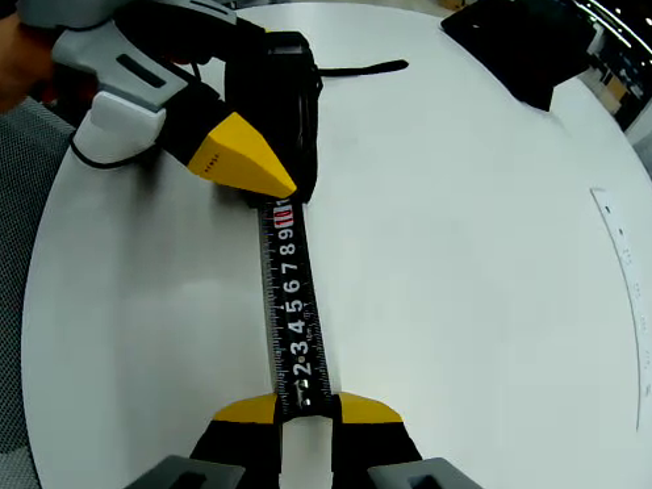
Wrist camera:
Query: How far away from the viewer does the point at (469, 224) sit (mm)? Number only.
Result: 170
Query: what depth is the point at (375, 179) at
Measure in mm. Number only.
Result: 178
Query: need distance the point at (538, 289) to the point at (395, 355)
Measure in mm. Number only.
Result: 121
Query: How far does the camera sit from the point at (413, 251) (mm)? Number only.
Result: 159
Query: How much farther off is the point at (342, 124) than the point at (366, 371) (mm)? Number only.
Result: 65
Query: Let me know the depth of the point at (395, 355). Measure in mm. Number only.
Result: 135
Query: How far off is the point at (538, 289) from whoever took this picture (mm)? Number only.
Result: 155
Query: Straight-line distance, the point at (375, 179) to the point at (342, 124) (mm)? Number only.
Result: 55
